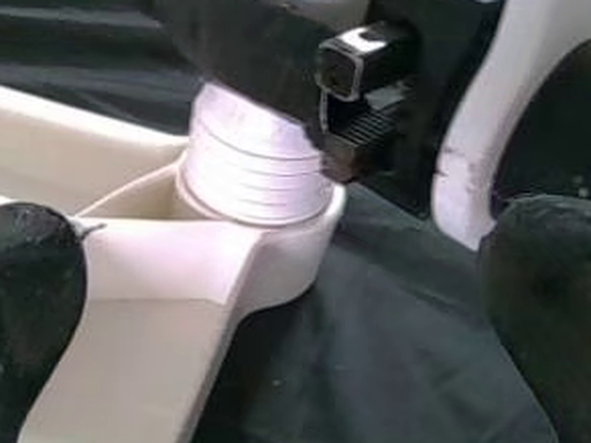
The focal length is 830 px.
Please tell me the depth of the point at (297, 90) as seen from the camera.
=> 191 millimeters or so.
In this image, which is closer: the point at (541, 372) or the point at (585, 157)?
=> I'd say the point at (541, 372).
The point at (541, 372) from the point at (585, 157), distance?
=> 76 millimeters
